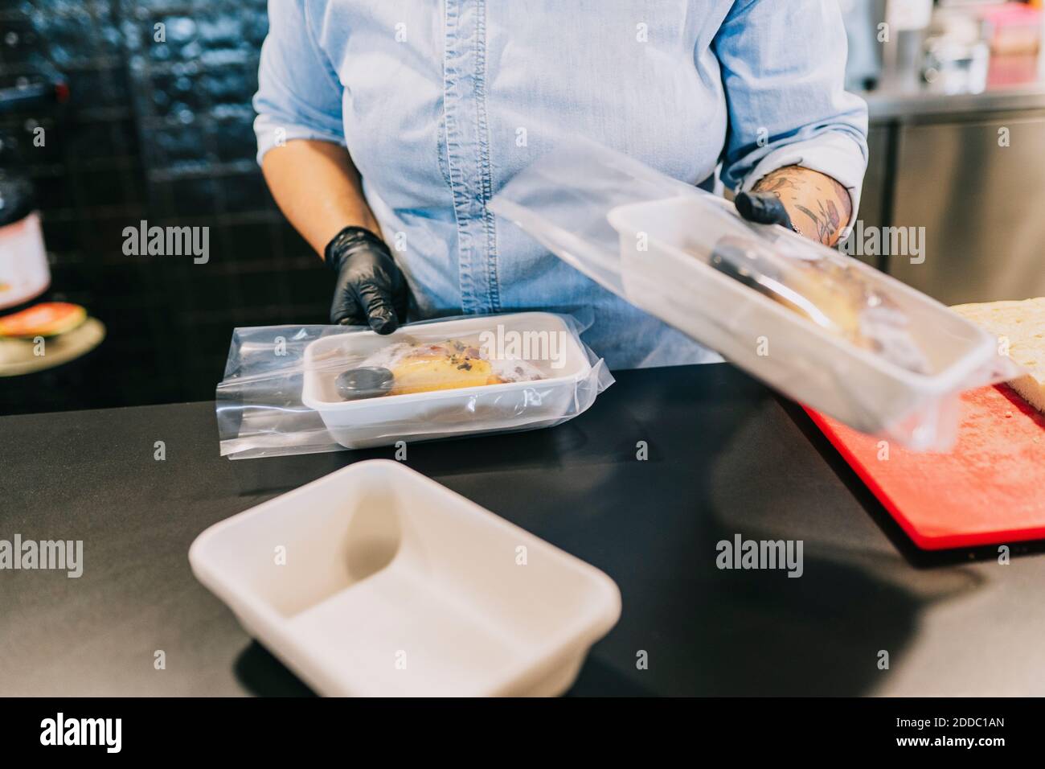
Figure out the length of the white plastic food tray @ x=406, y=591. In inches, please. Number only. 9.0
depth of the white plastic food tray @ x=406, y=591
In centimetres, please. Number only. 75.0
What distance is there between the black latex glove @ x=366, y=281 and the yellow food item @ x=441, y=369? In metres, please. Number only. 0.127
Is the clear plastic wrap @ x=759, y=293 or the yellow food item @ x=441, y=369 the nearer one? clear plastic wrap
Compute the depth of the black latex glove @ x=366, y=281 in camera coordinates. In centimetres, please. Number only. 95.0
